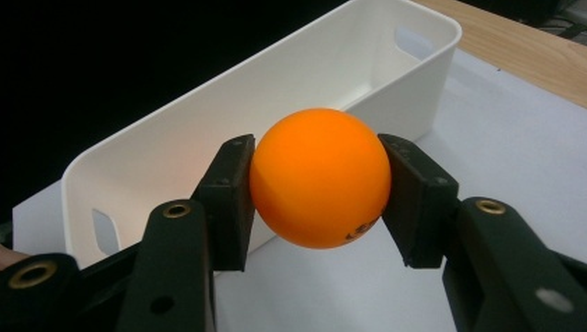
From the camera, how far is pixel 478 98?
0.940 feet

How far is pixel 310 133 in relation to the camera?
88 millimetres

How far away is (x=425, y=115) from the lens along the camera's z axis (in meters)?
0.24

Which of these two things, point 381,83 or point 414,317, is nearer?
point 414,317

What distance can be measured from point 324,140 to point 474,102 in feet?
0.86

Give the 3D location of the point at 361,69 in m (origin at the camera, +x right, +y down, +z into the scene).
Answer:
(0.069, -0.098, 0.304)

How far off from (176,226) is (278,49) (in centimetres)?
20.4

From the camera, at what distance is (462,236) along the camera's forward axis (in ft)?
0.23

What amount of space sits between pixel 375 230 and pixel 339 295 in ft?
0.18

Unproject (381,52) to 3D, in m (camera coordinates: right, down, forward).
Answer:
(0.083, -0.107, 0.286)

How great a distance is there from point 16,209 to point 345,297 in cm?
38.1

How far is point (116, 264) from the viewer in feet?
0.22

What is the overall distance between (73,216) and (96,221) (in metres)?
0.12

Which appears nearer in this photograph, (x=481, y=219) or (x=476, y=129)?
(x=481, y=219)

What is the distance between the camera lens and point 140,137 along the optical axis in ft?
0.75

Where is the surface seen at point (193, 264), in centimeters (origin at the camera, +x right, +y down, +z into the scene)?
(-1.9, 1.8, 5.7)

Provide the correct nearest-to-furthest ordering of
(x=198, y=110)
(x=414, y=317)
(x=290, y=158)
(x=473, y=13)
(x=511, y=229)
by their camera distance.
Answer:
1. (x=511, y=229)
2. (x=290, y=158)
3. (x=414, y=317)
4. (x=198, y=110)
5. (x=473, y=13)

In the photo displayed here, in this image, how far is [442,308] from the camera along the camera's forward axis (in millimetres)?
194

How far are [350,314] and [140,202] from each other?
0.626ft

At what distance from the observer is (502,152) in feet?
0.82

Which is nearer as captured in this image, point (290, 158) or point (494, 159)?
point (290, 158)

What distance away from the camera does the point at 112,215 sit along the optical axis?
23.1 cm

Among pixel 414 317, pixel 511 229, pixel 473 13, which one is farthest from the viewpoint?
pixel 473 13
